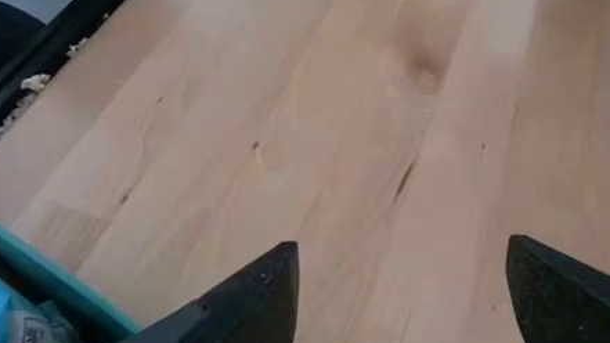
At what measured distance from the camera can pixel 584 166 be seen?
0.248 meters

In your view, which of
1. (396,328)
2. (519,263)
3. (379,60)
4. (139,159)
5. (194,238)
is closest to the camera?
(519,263)

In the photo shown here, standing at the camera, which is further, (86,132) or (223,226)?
(86,132)

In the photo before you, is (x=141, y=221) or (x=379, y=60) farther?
(x=379, y=60)

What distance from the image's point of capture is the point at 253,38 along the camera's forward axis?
317 mm

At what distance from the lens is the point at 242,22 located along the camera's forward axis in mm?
326

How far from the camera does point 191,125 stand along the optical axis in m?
0.280

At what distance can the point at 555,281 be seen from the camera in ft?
0.257

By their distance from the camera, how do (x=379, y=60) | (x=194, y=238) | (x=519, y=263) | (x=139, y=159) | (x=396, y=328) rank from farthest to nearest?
1. (x=379, y=60)
2. (x=139, y=159)
3. (x=194, y=238)
4. (x=396, y=328)
5. (x=519, y=263)

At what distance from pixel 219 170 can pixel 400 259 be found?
11.2 centimetres

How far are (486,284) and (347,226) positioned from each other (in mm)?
76

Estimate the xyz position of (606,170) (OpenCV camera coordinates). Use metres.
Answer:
(0.176, -0.001, 0.246)

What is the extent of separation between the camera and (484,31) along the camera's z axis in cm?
31.1

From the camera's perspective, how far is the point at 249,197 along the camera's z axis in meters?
0.251

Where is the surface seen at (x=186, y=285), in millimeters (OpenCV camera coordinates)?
(-58, 56, 226)

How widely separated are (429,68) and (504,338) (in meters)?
0.174

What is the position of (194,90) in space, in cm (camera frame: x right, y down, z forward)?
(-6.8, -5.0, 29.4)

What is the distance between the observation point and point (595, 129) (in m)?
0.261

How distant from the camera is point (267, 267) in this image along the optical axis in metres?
0.090

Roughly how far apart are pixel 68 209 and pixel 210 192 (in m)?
0.074

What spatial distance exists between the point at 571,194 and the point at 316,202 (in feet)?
0.473

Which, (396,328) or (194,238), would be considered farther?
(194,238)

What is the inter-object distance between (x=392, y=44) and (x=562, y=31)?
125 mm
